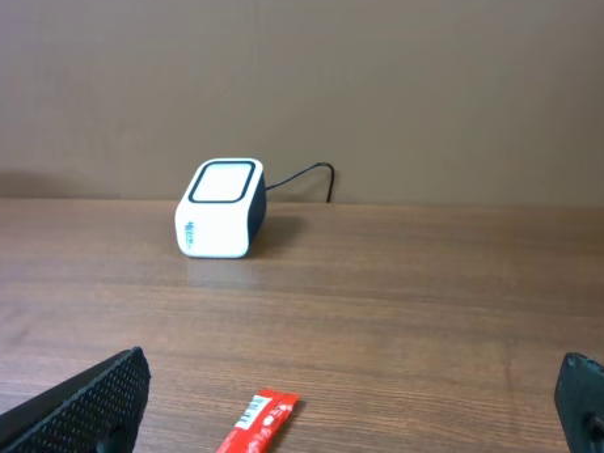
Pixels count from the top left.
I'm trying to aim at the red packet located at (267,411) — tell me the sideways and up/down shift. Report lengths in inches.
left: 2.4, down: 7.0
Along the tool's pointing axis, how far past the tip is the red packet located at (267,411)? Report lengths in inches. Number only.
5.6
